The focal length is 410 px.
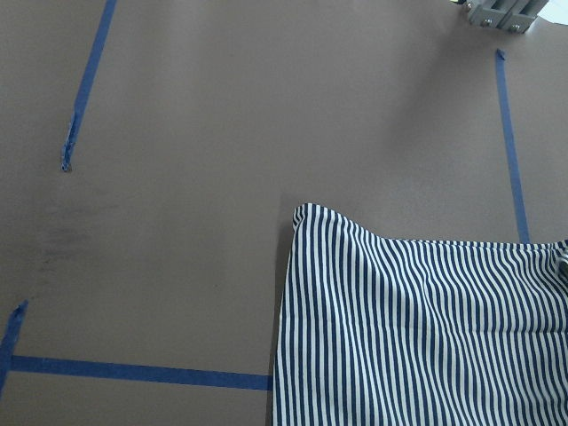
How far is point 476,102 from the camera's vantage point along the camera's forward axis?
0.41 metres

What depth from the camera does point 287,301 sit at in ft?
1.03

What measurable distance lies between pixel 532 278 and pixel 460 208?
8.1 centimetres

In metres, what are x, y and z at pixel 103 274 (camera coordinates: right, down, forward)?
(-0.133, 0.044, 0.304)

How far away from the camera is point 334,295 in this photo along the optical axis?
317mm

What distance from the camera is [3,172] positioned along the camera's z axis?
1.051ft

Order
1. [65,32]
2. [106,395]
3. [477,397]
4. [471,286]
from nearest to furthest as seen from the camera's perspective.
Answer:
[106,395], [477,397], [471,286], [65,32]

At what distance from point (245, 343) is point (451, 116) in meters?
0.29

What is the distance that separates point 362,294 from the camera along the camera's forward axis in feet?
1.05

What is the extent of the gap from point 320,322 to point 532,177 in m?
0.25

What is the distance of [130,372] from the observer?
284mm

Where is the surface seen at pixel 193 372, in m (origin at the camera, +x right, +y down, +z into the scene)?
(-0.064, 0.110, 0.289)

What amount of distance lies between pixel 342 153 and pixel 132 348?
0.23m

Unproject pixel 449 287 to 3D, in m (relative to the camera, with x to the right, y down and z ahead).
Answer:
(0.134, 0.059, 0.334)

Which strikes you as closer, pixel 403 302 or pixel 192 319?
pixel 192 319

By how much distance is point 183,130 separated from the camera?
0.35m

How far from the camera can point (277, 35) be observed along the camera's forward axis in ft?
1.33

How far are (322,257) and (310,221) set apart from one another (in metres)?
0.03

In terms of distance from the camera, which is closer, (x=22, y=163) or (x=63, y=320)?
(x=63, y=320)

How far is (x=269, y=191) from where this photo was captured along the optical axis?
1.136 ft

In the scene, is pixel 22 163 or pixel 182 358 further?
pixel 22 163

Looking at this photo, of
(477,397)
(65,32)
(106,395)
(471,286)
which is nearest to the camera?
(106,395)

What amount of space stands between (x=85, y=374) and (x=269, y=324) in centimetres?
13.0
